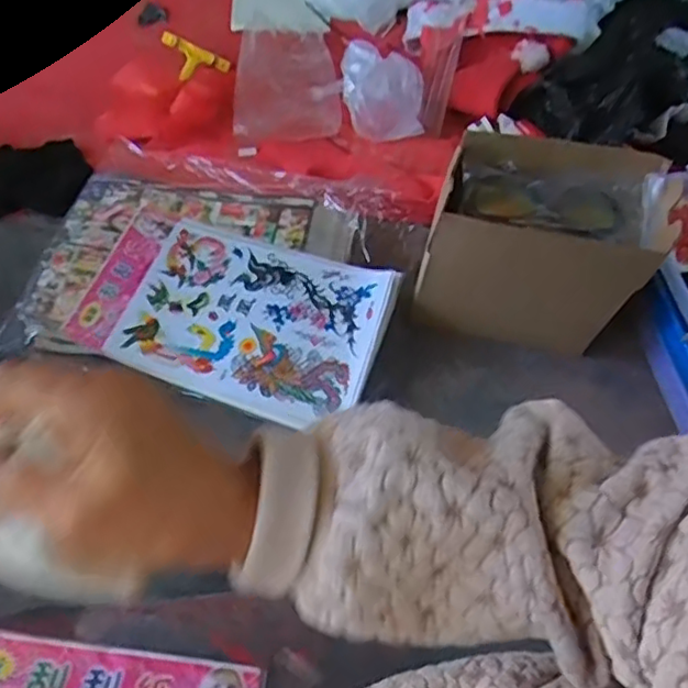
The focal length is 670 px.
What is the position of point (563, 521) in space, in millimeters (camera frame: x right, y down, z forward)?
(90, 73, 275)

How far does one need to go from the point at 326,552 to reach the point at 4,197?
2.169ft

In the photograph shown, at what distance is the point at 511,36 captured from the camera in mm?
809

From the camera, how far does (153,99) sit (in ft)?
2.618

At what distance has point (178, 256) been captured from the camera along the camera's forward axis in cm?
69.0

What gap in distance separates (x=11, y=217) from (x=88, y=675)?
556mm

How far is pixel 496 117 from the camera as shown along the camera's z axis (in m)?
0.806

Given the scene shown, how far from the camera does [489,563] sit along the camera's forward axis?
27.0 centimetres

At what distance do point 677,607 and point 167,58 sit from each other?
828mm

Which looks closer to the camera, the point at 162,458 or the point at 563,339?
the point at 162,458

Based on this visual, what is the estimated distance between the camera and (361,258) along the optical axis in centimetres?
69.3

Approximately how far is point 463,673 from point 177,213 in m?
0.537

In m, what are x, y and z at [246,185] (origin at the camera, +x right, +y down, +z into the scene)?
(-0.112, -0.182, 0.769)

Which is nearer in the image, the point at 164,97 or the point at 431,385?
the point at 431,385

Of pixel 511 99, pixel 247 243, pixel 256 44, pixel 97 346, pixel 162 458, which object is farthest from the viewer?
pixel 256 44

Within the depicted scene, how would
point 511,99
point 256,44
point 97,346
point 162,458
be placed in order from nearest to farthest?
point 162,458, point 97,346, point 511,99, point 256,44

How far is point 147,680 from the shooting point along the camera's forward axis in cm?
33.7

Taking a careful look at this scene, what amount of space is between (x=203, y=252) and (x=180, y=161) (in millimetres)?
161

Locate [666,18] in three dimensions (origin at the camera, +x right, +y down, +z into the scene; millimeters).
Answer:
(384, -388, 798)

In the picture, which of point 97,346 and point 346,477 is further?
point 97,346

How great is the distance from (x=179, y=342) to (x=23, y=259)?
0.211 meters

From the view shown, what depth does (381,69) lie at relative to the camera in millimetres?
829

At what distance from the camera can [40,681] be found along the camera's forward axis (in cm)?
33.2
